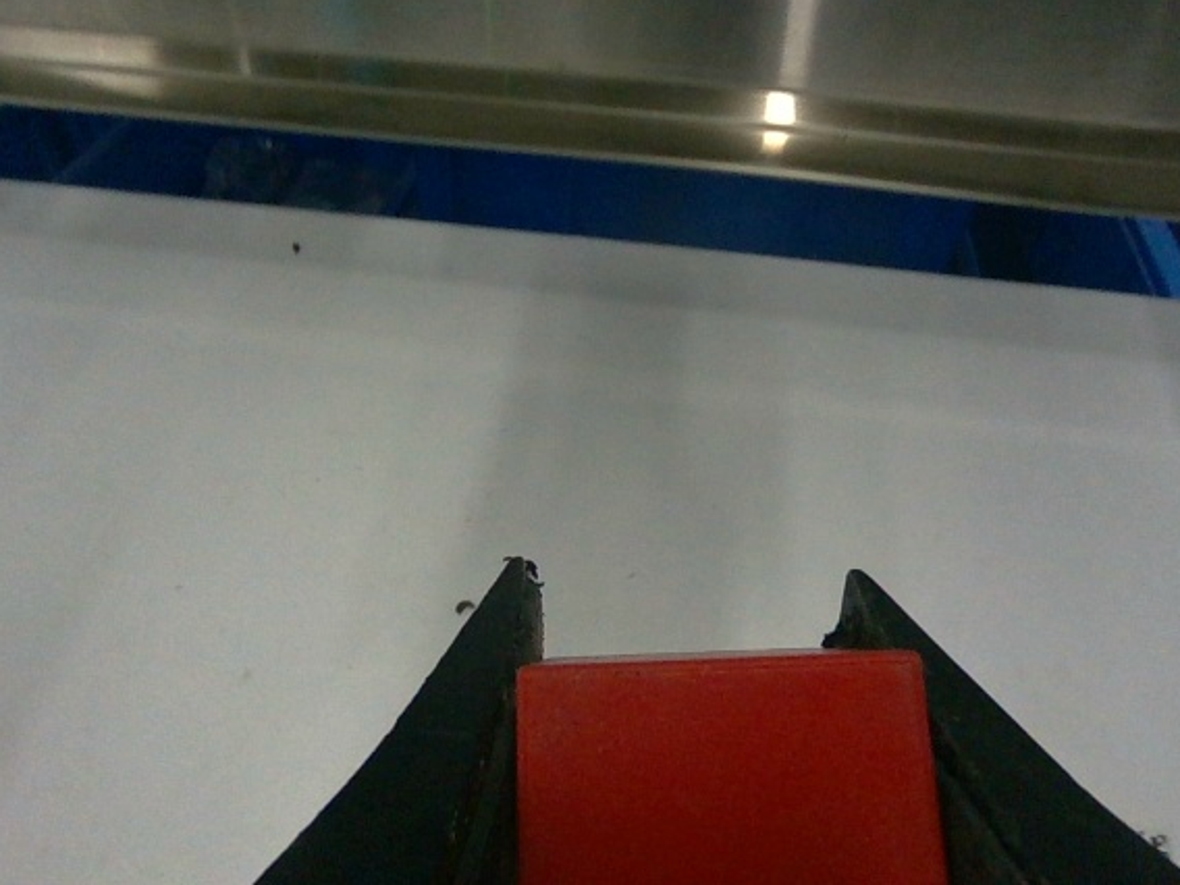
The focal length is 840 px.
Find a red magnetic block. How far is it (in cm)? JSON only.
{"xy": [778, 769], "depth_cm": 6.6}
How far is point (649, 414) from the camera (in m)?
0.341
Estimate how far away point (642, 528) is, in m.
0.311
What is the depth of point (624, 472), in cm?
32.5
